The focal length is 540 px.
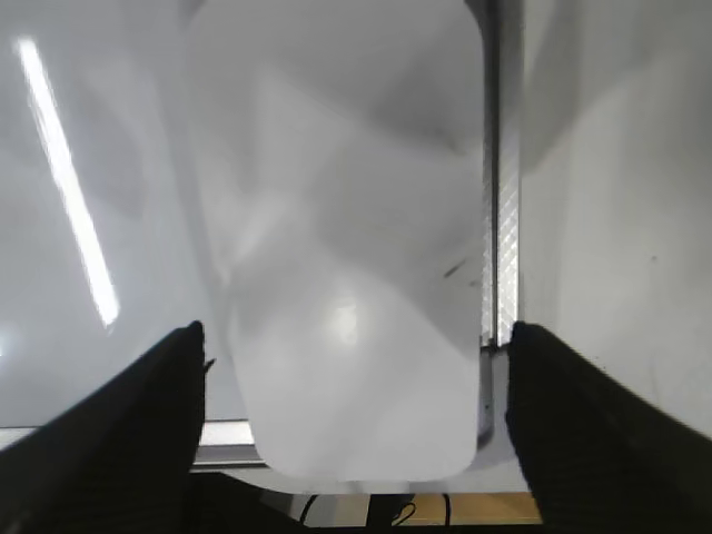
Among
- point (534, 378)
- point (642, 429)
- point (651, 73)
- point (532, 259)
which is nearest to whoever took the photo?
point (642, 429)

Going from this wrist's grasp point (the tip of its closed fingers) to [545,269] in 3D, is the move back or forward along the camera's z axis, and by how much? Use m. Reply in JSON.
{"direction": "forward", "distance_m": 0.050}

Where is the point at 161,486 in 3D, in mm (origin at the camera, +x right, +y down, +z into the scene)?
(-35, 42, 97)

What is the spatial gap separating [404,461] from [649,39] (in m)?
0.130

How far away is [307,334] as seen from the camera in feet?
0.435

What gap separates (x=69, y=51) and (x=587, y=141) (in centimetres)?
13.9

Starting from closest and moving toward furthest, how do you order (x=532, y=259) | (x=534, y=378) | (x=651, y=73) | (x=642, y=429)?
(x=642, y=429) < (x=534, y=378) < (x=651, y=73) < (x=532, y=259)

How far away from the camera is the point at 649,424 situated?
80 millimetres

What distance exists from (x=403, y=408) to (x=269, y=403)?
0.116 ft

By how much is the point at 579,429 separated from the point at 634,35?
0.103 m

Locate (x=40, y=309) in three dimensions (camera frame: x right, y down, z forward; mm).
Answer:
(-102, 20, 177)

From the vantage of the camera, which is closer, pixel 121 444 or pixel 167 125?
pixel 121 444

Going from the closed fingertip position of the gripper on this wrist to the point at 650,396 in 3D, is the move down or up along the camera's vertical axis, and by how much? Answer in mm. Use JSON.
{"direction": "down", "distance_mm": 27}

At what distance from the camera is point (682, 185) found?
0.156m

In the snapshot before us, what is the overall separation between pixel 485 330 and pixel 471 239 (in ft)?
0.171

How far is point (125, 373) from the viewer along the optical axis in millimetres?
95

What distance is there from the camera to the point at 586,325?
179 millimetres

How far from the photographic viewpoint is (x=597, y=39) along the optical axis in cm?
13.9

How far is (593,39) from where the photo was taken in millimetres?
139

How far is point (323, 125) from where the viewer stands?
0.114 m

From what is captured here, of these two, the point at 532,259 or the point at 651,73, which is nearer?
the point at 651,73

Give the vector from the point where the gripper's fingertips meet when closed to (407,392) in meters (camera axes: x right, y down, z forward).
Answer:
(0.014, 0.012, 0.020)

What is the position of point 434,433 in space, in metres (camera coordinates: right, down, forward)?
(0.021, 0.051, 0.150)

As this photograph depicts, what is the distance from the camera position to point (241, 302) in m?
0.129

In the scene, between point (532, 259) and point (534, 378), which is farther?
point (532, 259)

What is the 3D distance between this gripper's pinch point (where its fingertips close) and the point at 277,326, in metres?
0.022

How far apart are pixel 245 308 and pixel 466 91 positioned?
7.0cm
